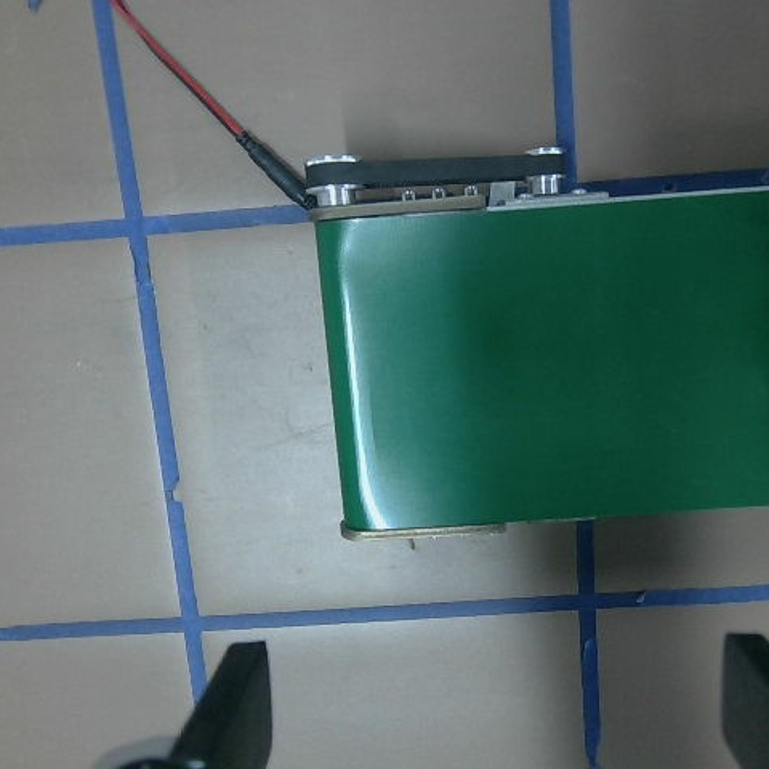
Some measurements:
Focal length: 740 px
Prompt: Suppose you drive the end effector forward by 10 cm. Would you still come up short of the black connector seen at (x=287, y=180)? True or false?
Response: true

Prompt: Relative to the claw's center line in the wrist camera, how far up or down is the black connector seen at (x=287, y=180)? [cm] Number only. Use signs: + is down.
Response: -14.1

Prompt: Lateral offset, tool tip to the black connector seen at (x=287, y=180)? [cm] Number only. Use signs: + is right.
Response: -9.2

